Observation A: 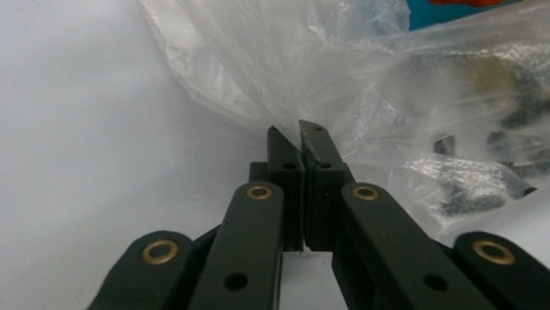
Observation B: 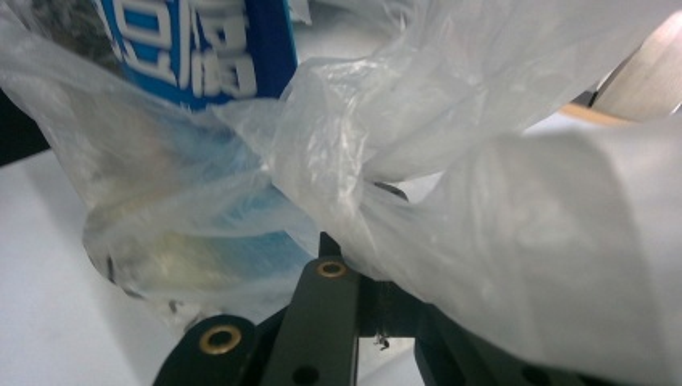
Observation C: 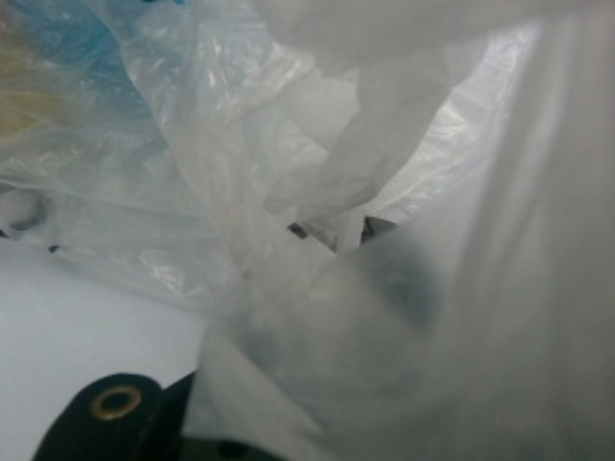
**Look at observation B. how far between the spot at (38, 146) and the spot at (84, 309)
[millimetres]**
217 mm.

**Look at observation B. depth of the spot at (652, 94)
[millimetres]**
1480 mm.

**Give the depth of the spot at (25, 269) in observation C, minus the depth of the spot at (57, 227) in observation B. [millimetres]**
-133 mm.

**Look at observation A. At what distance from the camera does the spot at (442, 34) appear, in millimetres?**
143 mm.

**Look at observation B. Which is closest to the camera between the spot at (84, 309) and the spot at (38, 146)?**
The spot at (84, 309).

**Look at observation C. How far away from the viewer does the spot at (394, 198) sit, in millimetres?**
134 mm.

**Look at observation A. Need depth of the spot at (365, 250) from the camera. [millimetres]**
61 mm.

